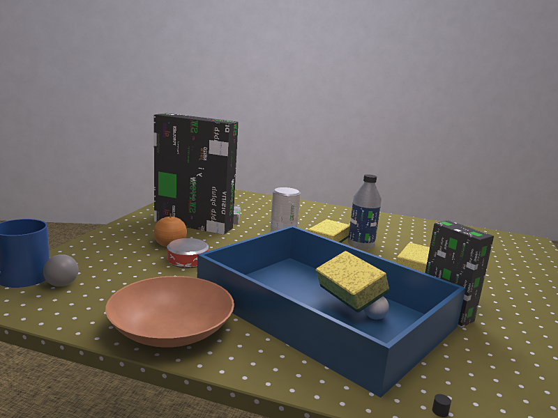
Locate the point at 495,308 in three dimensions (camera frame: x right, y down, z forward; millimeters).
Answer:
(406, 188, 878)

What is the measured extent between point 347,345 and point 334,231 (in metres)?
0.503

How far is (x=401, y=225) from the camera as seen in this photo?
1.319 meters

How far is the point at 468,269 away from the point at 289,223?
44.1cm

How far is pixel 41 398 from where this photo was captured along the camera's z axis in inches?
63.43

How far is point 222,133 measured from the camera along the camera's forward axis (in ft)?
3.513

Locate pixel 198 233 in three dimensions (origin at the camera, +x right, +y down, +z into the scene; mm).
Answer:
(-195, 60, 1133)

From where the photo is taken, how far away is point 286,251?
39.80 inches

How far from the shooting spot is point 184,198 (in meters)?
1.147

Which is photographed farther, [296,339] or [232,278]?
[232,278]

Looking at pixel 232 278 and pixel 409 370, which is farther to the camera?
pixel 232 278

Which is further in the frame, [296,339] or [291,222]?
[291,222]

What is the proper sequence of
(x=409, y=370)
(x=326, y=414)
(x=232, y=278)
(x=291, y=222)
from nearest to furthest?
(x=326, y=414) → (x=409, y=370) → (x=232, y=278) → (x=291, y=222)

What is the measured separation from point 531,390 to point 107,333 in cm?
61.5

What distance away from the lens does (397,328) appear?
77.8 cm

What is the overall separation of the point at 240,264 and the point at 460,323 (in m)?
0.409

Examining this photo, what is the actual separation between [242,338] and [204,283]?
0.126m

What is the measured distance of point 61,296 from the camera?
79.9 cm

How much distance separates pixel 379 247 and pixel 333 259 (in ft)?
1.069

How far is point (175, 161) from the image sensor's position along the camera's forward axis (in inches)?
44.41

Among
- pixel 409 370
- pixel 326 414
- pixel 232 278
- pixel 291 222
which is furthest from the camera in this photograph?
pixel 291 222

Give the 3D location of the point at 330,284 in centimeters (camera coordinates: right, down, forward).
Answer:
(8.9, 13.1, 80.9)

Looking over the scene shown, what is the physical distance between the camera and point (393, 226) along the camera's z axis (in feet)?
4.267
